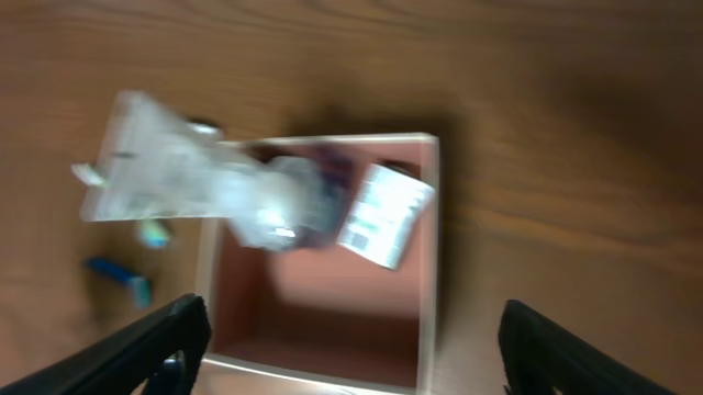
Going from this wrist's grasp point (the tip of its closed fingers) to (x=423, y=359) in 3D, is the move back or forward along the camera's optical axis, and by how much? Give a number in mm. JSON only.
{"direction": "forward", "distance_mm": 159}

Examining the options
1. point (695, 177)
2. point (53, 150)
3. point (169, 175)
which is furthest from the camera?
point (53, 150)

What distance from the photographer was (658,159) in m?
0.298

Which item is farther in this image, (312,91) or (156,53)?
(156,53)

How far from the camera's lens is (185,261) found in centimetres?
42.7

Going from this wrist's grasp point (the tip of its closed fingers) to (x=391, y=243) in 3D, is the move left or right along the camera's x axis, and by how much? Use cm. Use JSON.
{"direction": "right", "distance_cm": 4.0}

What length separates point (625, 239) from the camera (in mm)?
297

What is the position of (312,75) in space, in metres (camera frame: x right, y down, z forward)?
(-0.041, -0.139, 0.410)

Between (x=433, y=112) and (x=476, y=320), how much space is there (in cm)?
20.5

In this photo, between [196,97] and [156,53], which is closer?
[196,97]

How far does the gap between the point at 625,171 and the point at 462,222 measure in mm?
142

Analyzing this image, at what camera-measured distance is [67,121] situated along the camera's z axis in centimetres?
52.4

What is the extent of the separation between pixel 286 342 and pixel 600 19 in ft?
1.438

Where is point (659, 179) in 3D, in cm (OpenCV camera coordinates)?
(26.1, -1.4, 29.6)

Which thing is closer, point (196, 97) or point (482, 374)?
point (482, 374)

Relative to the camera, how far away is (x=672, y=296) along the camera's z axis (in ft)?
0.928

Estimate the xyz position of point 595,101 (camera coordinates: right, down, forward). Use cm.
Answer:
(22.3, -8.5, 31.8)

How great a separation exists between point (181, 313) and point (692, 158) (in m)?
0.388

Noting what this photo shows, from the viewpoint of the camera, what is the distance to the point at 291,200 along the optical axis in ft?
0.869

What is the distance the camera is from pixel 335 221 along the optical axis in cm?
34.9

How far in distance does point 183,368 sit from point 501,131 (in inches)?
13.05

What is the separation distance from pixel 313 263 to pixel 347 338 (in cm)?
8.2

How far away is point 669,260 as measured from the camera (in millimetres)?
286

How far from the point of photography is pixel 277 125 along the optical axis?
41.5cm

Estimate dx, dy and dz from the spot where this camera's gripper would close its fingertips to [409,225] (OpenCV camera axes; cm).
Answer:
(5.6, -0.8, 23.0)

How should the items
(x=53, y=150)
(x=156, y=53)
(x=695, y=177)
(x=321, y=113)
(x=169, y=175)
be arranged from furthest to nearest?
(x=53, y=150), (x=156, y=53), (x=321, y=113), (x=695, y=177), (x=169, y=175)

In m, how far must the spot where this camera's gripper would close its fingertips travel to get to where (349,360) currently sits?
0.272
